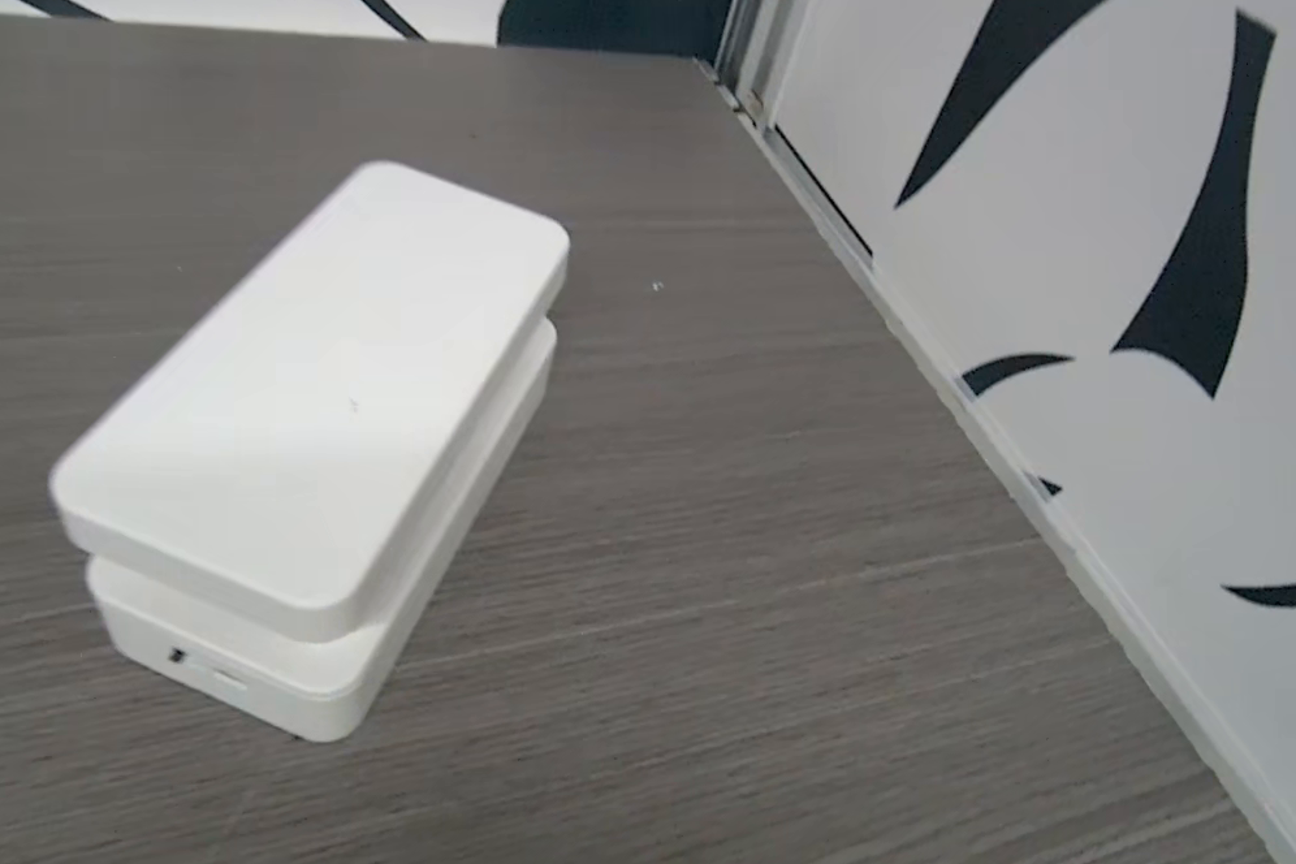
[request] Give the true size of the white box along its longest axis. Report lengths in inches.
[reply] 5.8 inches.
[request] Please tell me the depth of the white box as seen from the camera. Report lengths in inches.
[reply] 7.2 inches.
